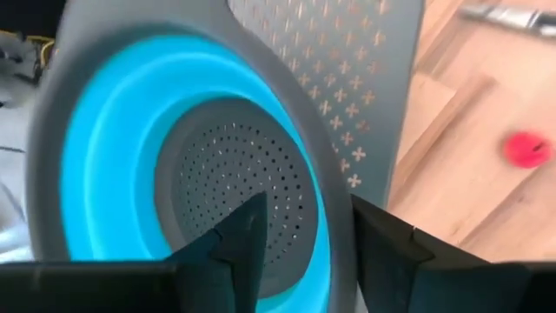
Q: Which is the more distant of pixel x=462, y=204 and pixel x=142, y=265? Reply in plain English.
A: My answer is pixel x=462, y=204.
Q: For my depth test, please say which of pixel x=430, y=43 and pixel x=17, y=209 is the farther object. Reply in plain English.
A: Pixel x=17, y=209, I'd say.
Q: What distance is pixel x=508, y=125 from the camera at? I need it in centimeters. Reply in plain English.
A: Around 25.6 centimeters.
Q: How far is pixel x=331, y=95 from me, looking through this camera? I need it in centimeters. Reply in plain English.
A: About 16.8 centimeters.
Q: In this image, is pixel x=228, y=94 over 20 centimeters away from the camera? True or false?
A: False
